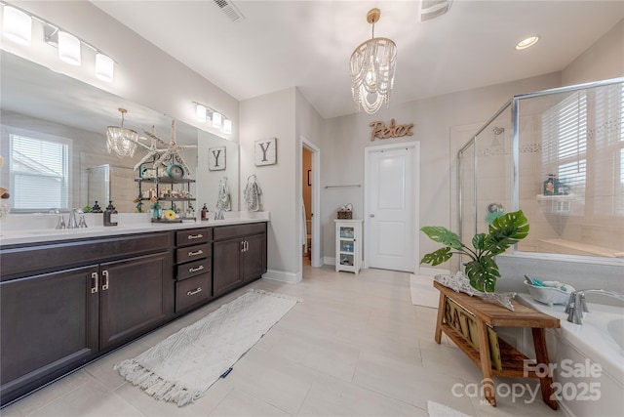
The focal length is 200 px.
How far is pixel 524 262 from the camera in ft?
4.67

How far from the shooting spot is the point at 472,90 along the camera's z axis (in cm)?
289

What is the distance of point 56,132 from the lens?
1.51 m

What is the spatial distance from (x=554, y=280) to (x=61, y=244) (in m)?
3.18

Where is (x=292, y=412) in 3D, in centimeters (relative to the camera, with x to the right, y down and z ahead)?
(-10, 105, 101)

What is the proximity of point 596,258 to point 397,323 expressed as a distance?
4.70ft

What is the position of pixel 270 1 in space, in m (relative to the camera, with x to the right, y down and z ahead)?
(-0.34, -1.72, 1.63)

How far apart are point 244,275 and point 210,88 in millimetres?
2559

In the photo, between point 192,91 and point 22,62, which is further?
point 192,91

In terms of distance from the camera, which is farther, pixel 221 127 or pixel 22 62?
pixel 221 127

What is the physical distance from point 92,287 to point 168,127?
1.74m

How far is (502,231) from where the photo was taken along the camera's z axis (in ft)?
3.92

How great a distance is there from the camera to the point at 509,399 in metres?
1.09

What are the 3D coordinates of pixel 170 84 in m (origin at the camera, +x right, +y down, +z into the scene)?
(-1.61, -1.41, 2.23)

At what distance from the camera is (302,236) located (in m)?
3.21

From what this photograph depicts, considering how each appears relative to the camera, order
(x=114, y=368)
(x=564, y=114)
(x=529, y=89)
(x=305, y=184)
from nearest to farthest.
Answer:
(x=114, y=368) → (x=564, y=114) → (x=529, y=89) → (x=305, y=184)

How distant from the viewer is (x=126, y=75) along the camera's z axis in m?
1.87

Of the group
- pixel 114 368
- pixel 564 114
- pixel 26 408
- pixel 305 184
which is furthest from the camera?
pixel 305 184

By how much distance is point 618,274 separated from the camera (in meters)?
1.25

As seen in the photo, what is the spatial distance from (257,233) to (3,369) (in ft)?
6.58

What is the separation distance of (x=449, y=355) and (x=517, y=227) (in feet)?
3.30

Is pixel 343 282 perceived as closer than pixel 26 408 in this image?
No

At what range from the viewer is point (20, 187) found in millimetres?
1354
